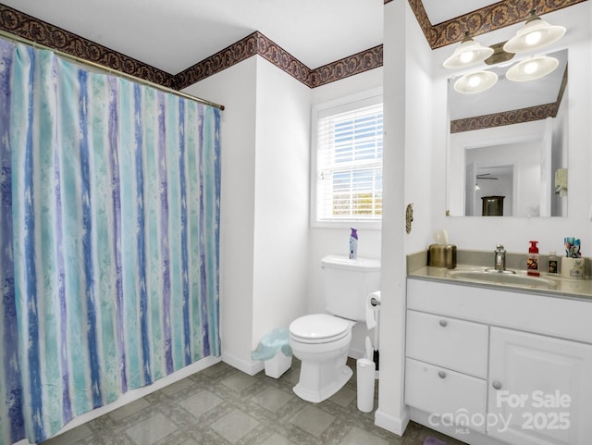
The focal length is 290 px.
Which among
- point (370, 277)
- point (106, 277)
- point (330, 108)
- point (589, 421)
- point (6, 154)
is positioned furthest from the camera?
point (330, 108)

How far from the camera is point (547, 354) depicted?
1.24m

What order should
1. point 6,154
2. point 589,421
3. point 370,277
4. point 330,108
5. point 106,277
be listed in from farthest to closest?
point 330,108 → point 370,277 → point 106,277 → point 6,154 → point 589,421

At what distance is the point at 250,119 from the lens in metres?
2.14

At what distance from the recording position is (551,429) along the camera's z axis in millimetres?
1240

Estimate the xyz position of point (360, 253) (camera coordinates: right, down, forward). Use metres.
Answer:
(0.52, 0.25, 2.36)

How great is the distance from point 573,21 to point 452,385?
6.65 ft

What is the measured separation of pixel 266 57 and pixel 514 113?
169 cm

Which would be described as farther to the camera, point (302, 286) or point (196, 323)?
point (302, 286)

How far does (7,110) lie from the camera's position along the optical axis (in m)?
1.41

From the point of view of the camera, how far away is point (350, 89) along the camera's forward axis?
2404 mm

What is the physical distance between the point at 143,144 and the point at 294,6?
51.7 inches

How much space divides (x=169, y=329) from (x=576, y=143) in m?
2.72

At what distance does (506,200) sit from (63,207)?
2558 mm

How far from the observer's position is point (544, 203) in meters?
1.67

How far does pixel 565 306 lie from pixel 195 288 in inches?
84.1

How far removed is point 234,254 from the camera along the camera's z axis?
2.26 m

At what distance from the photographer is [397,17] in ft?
4.98

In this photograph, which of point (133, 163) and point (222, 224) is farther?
point (222, 224)

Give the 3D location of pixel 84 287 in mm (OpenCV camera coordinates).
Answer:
(-1201, 368, 1644)

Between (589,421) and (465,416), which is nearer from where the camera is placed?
(589,421)

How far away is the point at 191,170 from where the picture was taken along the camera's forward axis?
2.17m

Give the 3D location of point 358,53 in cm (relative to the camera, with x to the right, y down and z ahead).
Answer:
(50, -137, 234)
